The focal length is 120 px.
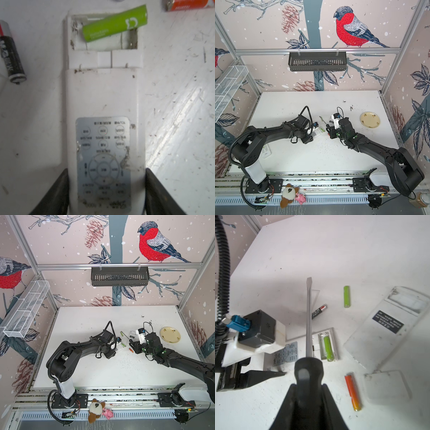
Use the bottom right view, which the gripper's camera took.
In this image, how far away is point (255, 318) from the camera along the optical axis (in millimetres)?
120

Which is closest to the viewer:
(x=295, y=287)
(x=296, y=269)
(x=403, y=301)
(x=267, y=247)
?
(x=403, y=301)

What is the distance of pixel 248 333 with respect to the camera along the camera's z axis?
0.373 ft

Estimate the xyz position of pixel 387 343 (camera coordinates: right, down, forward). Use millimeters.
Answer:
(88, 27, 179)

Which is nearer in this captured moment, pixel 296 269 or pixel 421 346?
pixel 421 346

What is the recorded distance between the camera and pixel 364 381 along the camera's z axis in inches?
7.16

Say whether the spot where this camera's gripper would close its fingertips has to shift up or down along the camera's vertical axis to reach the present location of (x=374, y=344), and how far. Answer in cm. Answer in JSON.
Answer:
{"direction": "up", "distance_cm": 2.0}

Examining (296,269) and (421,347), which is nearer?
(421,347)

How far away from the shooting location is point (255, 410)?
0.225 metres

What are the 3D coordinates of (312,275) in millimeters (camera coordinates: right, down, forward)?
(-29, -114, 311)

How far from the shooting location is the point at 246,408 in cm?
23.3

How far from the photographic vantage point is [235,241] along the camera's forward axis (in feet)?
1.832

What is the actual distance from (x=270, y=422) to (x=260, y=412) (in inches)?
1.18

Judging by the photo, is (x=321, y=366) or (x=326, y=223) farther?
(x=326, y=223)

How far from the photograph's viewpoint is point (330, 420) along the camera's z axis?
0.062 metres

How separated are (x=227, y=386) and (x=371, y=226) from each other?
1.346 feet

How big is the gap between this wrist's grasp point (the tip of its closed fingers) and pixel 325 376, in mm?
118

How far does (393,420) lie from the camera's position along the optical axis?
0.160 meters

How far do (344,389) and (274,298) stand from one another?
0.277m

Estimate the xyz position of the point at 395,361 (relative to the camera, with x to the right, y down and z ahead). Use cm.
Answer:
(10.1, 5.0, 18.4)

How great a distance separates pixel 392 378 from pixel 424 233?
252mm

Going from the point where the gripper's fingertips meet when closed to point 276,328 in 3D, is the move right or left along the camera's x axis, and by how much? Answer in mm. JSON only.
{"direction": "left", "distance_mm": 43}

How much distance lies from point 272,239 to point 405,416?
63.3 cm

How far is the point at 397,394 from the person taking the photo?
0.166 metres

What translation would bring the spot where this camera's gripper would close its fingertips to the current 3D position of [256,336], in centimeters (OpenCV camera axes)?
(-5.2, -3.7, 1.6)

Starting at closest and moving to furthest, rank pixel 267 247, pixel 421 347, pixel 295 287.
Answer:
pixel 421 347, pixel 295 287, pixel 267 247

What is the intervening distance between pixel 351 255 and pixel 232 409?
421 millimetres
